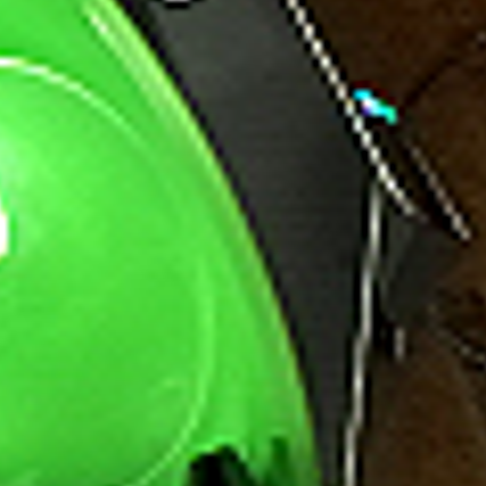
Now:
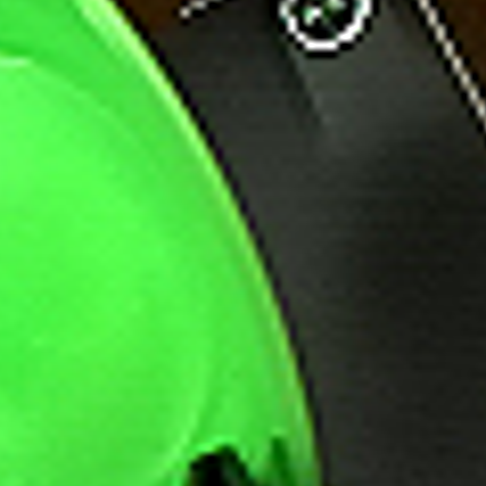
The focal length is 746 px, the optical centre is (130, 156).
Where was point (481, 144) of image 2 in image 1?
[317, 80]
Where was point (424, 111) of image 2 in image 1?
[268, 53]
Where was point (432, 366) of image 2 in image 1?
[284, 281]
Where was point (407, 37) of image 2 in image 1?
out of view
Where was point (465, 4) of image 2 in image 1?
out of view
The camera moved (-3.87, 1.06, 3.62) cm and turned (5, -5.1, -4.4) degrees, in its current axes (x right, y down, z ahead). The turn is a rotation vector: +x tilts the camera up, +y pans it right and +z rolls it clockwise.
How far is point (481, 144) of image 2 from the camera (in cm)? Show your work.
Same point in image 1: (317, 80)
Lens distortion: small
Corrected for the turn = (317, 80) rotated by (-5, 5.1, 4.4) degrees = (391, 162)
Shift in x = 391 - 481 = -90 px
Pixels from centre = 391 - 130 = 261 px
Depth = (focal length × move right - pixels from centre × move ahead) / shift = (746 × (-3.87) - 261 × 3.62) / (-90) = (-2887.02 - 944.82) / (-90) = -3831.84 / (-90) = 42.6 cm
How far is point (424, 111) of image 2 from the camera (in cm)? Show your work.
Same point in image 1: (268, 53)
Lens distortion: small
Corrected for the turn = (268, 53) rotated by (-5, 5.1, 4.4) degrees = (342, 131)
Shift in x = 342 - 424 = -82 px
Pixels from centre = 342 - 130 = 212 px
Depth = (focal length × move right - pixels from centre × move ahead) / shift = (746 × (-3.87) - 212 × 3.62) / (-82) = (-2887.02 - 767.44) / (-82) = -3654.46 / (-82) = 44.6 cm
